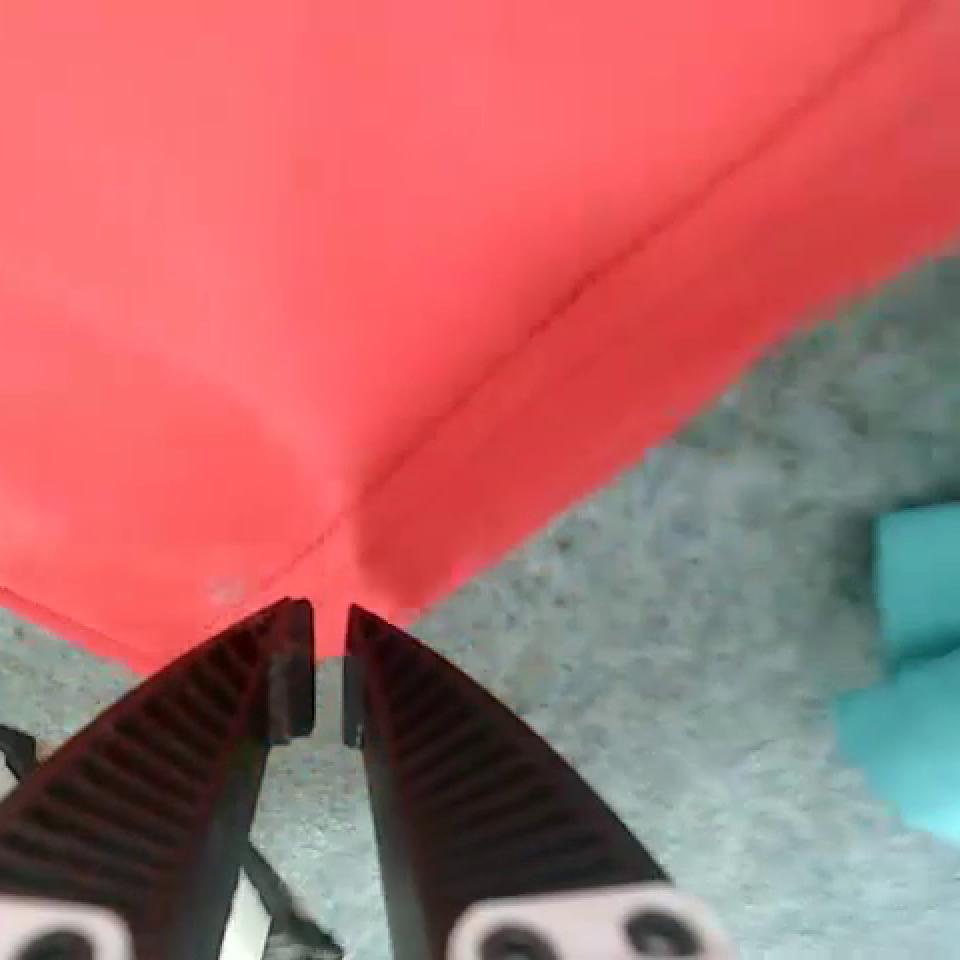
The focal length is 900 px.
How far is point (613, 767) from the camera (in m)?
0.193
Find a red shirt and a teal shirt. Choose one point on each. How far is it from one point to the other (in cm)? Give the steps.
Red shirt: at (275, 259), depth ≈ 13.4 cm
Teal shirt: at (935, 663), depth ≈ 13.5 cm
Offset in the image plane ≈ 11.5 cm
Depth offset = 13.5 - 13.4 = 0.1 cm
Total distance = sqrt(offset in the image plane^2 + depth offset^2) = sqrt(11.5^2 + 0.1^2) = 11.5 cm
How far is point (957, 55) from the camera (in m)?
0.104
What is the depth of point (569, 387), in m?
0.138
